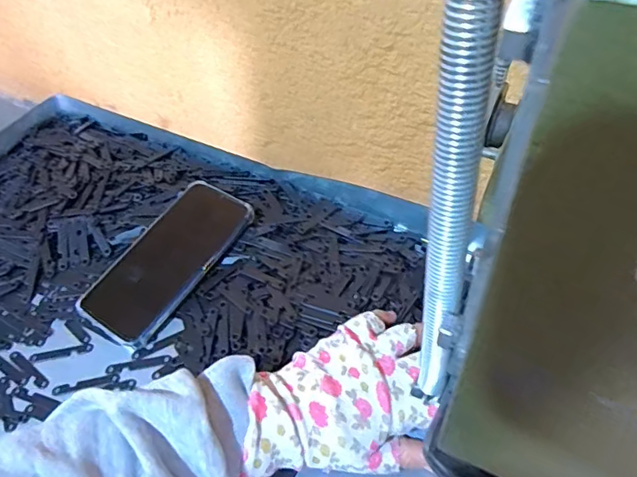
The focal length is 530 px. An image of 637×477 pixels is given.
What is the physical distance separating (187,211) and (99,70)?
1520 millimetres

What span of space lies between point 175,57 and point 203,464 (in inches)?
58.78

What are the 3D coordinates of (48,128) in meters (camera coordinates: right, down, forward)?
(-0.323, -0.133, 0.628)

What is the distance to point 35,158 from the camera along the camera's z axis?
583 millimetres

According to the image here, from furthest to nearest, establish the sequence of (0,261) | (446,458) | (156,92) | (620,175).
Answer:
(156,92), (0,261), (446,458), (620,175)

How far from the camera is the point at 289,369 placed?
0.360m

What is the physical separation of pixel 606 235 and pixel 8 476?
29.9cm

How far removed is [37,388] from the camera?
1.369 feet

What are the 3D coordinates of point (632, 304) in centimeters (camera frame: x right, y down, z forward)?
(4.6, 1.0, 7.9)

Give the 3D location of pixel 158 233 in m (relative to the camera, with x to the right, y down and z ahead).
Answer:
(-0.149, -0.004, 0.489)

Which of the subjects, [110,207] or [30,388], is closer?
[30,388]

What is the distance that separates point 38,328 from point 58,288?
0.043 meters

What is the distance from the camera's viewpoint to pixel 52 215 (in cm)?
52.7

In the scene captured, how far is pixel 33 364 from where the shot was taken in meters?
0.433

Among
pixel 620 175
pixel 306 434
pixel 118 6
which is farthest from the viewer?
pixel 118 6

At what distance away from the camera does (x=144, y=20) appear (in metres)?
1.515

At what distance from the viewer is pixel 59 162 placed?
1.871ft

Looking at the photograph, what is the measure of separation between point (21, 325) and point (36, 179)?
6.97 inches

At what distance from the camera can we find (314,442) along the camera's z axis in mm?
329

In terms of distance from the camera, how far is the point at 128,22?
61.27 inches

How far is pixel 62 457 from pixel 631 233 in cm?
29.3

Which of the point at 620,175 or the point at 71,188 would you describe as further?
the point at 71,188
